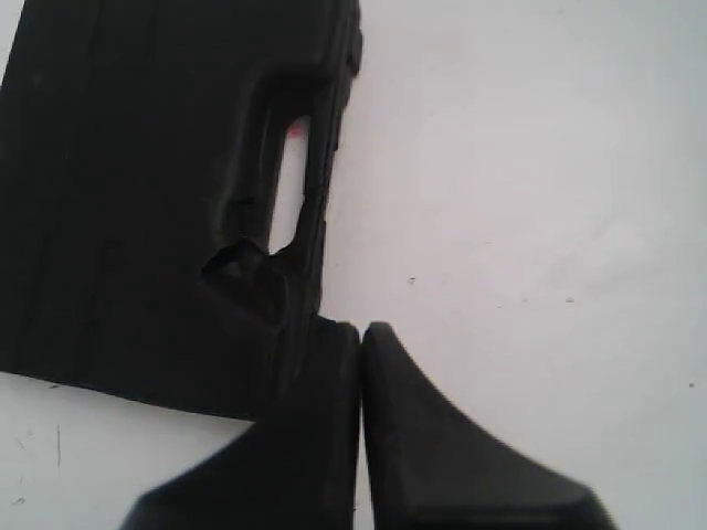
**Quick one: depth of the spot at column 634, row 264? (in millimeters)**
Maybe 300 millimeters.

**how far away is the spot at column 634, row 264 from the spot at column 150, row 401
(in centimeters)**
I get 26.6 centimeters.

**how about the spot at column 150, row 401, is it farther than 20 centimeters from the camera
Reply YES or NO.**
YES

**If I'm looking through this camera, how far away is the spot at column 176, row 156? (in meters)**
Close to 0.301 meters.

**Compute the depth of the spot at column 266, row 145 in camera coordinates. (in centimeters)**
Estimated at 31.4 centimeters.

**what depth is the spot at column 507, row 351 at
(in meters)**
0.303 meters from the camera.

